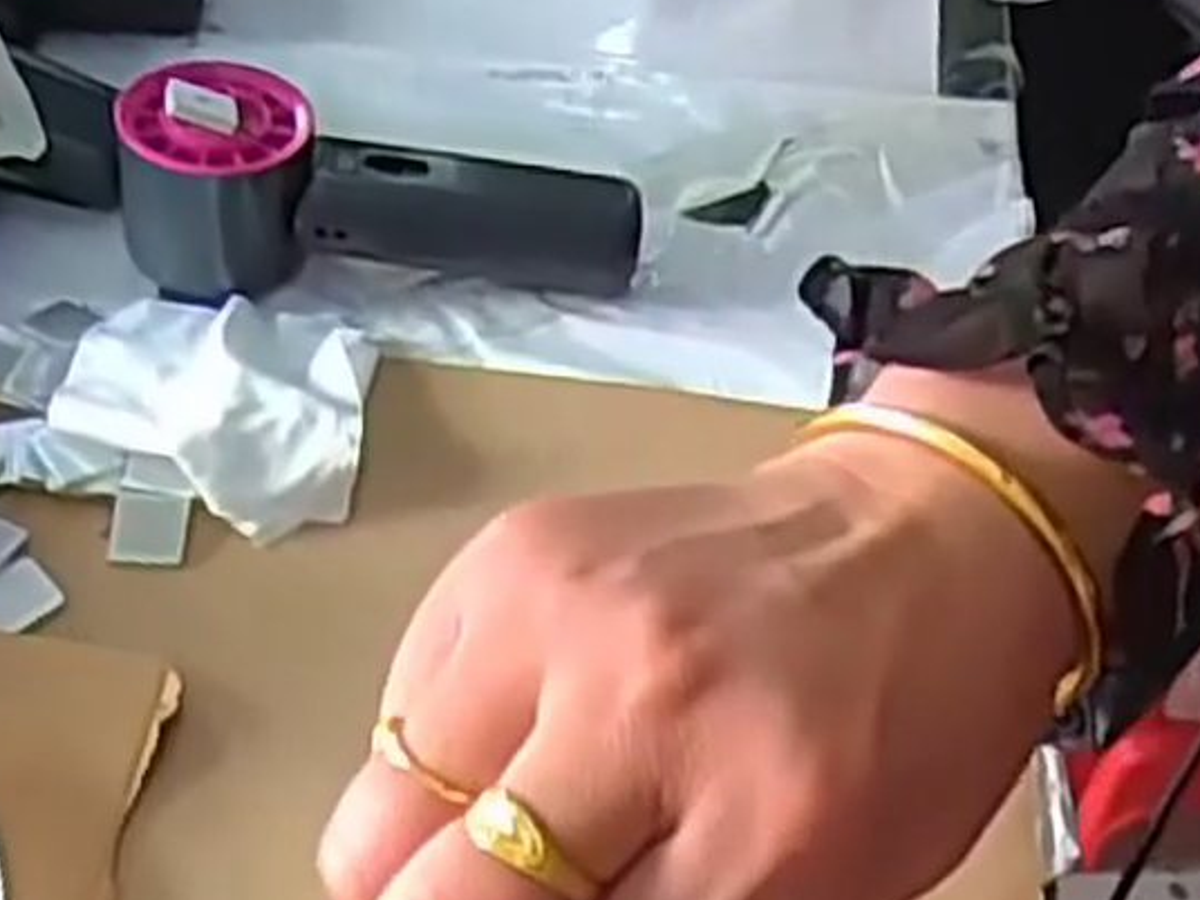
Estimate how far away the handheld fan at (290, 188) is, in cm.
52.8
